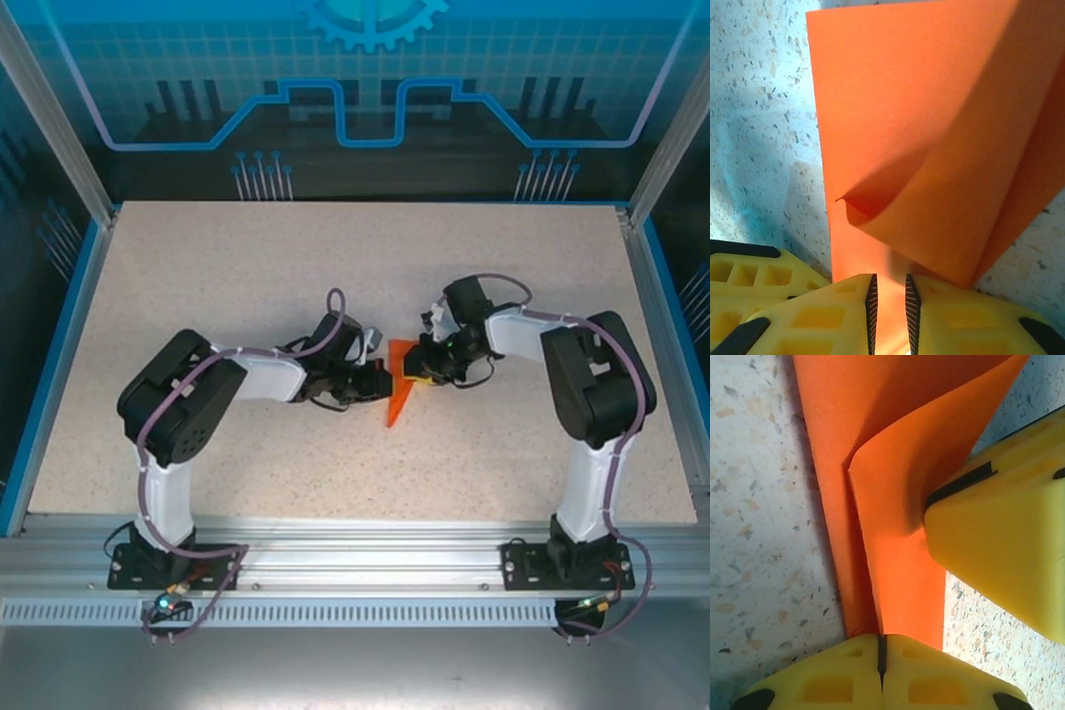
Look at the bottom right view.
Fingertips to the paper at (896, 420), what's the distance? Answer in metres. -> roughly 0.062 metres
